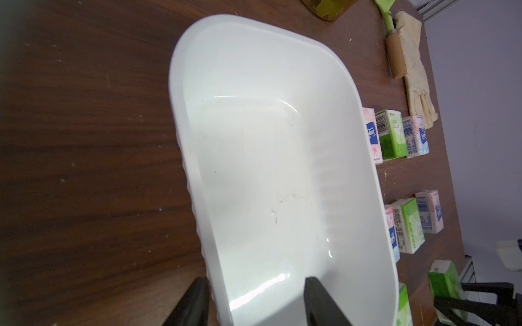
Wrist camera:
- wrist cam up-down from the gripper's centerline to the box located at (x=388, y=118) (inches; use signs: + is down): -1.3
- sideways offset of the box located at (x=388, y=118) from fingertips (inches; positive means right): 8.1
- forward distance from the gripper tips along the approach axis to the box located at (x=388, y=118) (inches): 9.5
